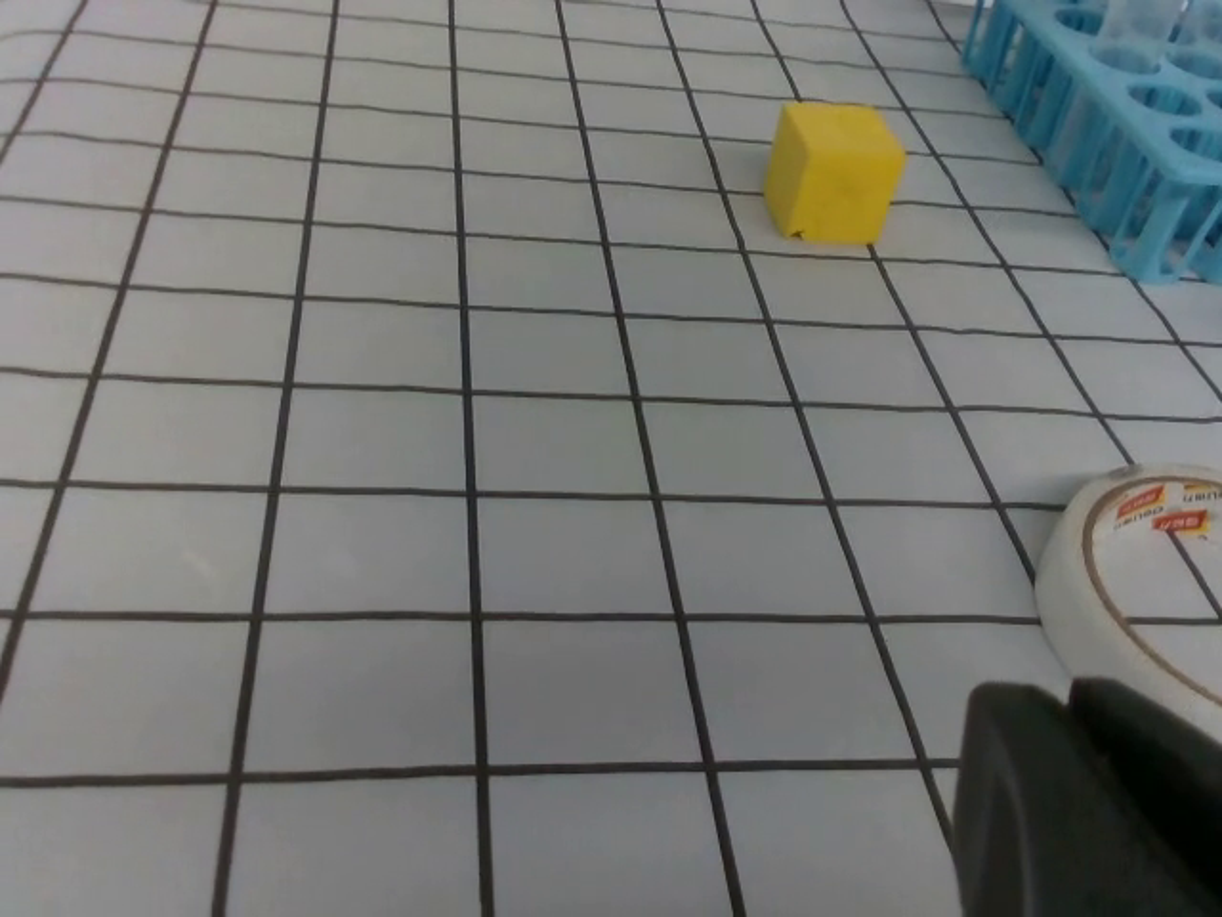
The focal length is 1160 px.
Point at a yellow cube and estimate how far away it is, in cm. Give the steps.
Pixel: (835, 169)
Edge pixels: (820, 244), (848, 103)
Apparent size = √((848 - 820)² + (244 - 103)²) = 144 px
Real size ≈ 5.3 cm
Distance = focal length × real size / apparent size = 1160 × 5.3 / 144 = 42.7 cm
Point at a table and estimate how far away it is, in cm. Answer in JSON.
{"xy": [382, 574], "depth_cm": 29.1}
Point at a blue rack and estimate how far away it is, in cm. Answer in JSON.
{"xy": [1098, 115], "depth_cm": 46.7}
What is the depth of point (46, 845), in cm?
22.9
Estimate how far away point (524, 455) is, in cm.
33.1
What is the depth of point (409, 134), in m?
0.461
